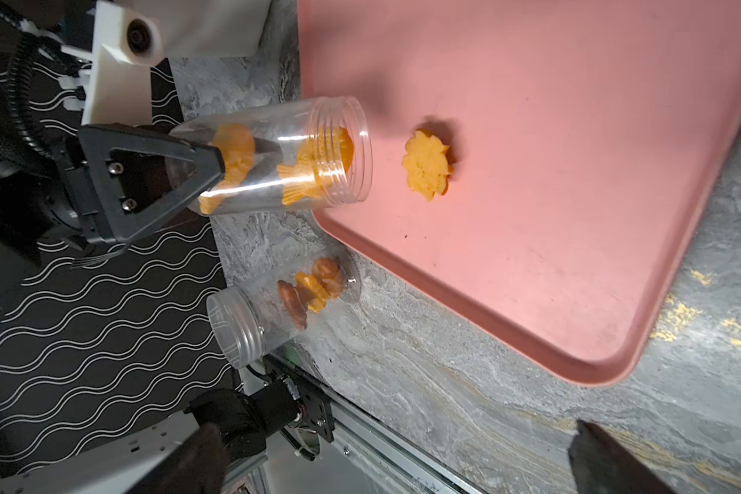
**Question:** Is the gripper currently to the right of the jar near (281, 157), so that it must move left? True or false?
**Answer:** true

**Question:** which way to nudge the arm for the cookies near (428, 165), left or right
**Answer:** right

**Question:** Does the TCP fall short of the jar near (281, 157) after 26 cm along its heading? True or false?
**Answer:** false

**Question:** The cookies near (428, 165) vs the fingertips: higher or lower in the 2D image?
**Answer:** higher

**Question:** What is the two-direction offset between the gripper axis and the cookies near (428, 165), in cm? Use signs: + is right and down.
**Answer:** 1.6, -2.4

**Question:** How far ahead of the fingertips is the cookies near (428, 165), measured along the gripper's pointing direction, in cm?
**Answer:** 17.3

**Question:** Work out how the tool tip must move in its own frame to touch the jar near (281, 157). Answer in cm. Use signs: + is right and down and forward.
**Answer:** -7.4, -3.4, 15.3

